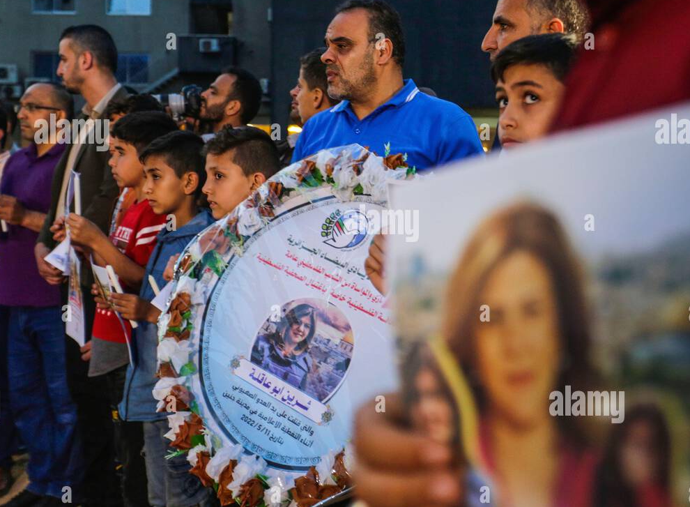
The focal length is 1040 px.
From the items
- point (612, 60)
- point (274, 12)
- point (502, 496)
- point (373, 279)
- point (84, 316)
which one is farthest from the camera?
point (274, 12)

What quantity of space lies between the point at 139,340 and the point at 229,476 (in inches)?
47.5

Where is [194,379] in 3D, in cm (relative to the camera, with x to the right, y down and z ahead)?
(-41, 34, 282)

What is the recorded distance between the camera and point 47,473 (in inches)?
208

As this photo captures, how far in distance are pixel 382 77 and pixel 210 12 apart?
27.0 m

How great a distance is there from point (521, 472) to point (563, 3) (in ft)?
8.77

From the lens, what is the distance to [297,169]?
2829mm

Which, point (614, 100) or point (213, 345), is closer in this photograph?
point (614, 100)

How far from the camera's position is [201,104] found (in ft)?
20.8

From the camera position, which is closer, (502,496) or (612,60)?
(502,496)

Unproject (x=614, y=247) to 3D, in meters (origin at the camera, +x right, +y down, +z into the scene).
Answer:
(0.18, 0.00, 0.68)

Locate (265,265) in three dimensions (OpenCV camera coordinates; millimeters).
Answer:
(-211, 32, 2788)

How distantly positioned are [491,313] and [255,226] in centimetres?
211

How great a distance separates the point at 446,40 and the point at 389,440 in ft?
61.9

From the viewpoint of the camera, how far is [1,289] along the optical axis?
17.5ft

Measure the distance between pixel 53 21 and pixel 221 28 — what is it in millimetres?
4696

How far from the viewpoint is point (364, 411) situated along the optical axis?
3.32 feet

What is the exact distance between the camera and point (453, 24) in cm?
1934

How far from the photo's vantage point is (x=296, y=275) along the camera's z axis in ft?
9.02

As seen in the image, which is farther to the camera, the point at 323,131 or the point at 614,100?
the point at 323,131

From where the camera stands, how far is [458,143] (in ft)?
10.7

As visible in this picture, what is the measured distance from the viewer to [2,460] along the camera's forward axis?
19.0ft

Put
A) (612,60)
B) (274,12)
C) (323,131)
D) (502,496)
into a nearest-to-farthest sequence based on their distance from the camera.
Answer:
(502,496), (612,60), (323,131), (274,12)
